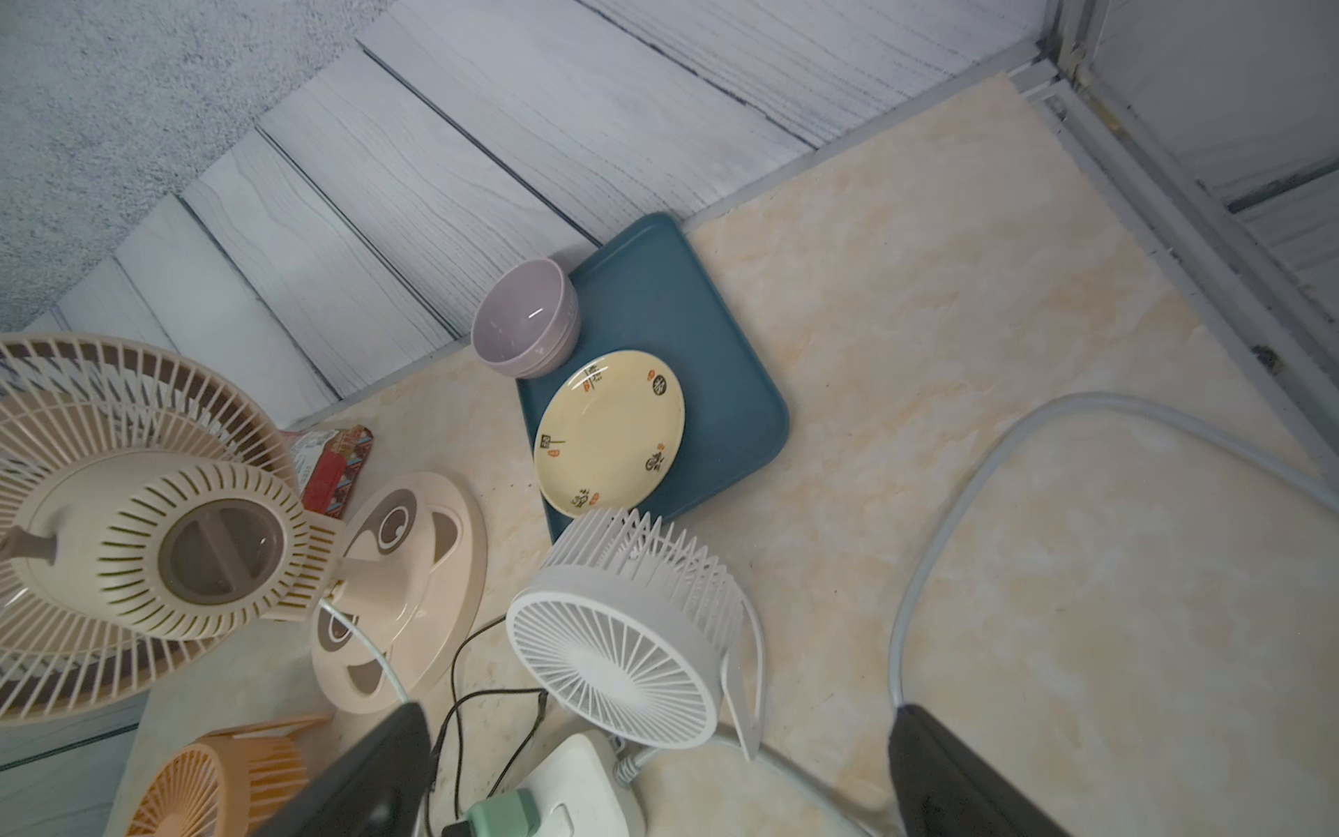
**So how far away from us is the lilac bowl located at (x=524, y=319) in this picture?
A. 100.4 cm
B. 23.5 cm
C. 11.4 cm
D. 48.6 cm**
D

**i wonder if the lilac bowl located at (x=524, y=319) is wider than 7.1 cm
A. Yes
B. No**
A

